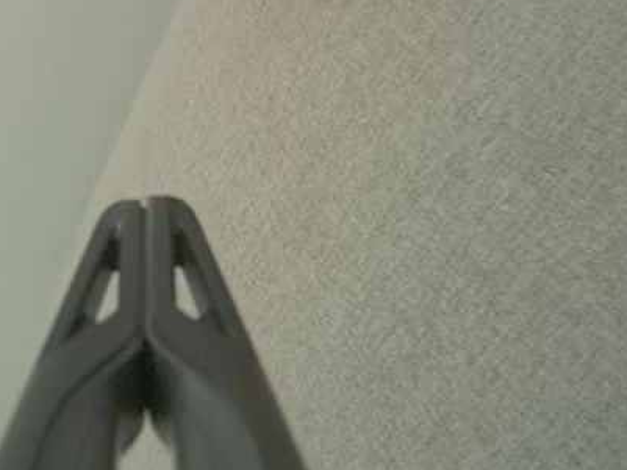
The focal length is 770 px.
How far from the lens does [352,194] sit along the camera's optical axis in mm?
258

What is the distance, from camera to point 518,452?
20.0 cm

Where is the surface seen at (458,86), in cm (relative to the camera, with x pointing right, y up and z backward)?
(3.9, 4.2, -23.0)

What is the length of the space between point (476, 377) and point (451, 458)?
0.02m

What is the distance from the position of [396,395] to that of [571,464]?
0.170 feet

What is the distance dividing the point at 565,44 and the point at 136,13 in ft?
2.27

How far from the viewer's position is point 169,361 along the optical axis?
79mm

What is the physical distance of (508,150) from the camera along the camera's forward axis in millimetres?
214

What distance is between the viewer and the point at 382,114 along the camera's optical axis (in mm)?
253

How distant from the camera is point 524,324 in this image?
7.99 inches

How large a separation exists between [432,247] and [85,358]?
6.33 inches

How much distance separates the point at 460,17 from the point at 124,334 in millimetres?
181

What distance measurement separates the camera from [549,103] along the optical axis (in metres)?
0.21

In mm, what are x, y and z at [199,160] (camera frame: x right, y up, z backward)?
(-52, 34, -357)

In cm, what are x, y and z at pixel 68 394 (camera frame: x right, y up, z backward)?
(-2.3, -1.6, -7.3)

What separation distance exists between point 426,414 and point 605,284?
6.0 cm

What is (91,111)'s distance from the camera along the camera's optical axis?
0.88 metres

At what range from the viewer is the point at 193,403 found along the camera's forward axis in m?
0.07
